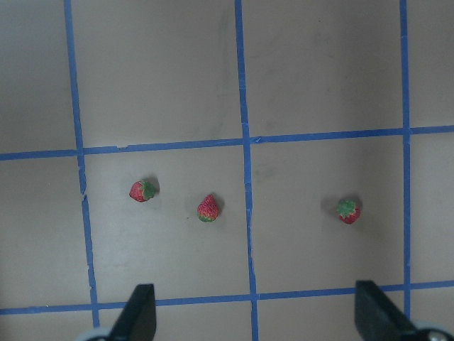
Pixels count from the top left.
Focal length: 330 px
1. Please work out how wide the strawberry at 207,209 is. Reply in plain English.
I'd say 1.3 inches.
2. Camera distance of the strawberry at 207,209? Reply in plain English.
Around 18.4 inches.
